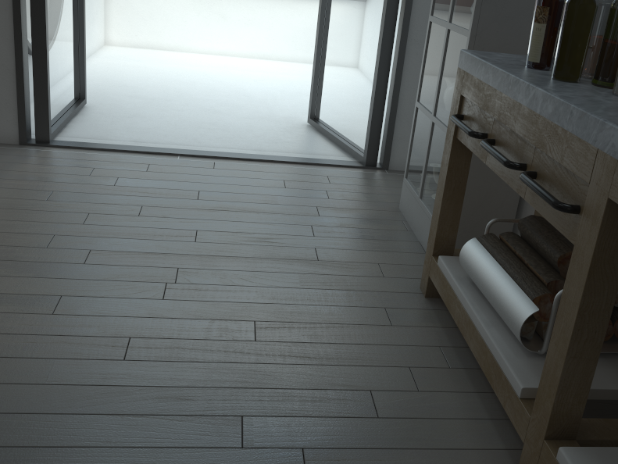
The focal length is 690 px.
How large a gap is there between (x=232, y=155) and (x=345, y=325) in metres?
1.99

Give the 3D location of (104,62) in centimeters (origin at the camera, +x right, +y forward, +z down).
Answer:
(-196, 664, -162)

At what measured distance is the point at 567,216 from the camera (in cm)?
165

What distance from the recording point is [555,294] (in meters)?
2.04

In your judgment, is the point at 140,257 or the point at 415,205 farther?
the point at 415,205

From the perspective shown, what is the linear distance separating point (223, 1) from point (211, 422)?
6.43 metres

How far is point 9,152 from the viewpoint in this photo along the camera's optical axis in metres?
3.89

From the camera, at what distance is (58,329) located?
229 centimetres

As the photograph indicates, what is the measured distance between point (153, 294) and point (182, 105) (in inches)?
120

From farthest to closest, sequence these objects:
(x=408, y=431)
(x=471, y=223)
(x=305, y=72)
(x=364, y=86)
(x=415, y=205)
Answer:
(x=364, y=86) > (x=305, y=72) > (x=415, y=205) > (x=471, y=223) > (x=408, y=431)

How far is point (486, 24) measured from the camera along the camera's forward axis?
2.70m

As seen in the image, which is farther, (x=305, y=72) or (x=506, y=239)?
(x=305, y=72)

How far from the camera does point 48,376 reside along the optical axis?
2055mm

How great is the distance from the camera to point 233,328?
239 cm

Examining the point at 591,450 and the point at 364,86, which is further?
the point at 364,86

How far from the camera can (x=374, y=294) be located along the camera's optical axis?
107 inches

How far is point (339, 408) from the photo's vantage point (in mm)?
2036

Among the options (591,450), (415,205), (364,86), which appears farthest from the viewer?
(364,86)

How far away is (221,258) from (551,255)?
4.43 ft

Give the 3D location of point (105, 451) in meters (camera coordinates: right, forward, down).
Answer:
(-0.51, 1.79, 0.55)

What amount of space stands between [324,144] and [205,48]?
357 centimetres

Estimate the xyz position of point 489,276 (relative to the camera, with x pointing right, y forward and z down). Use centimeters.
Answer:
(57, 216, 14)

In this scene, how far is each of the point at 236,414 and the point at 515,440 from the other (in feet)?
2.60
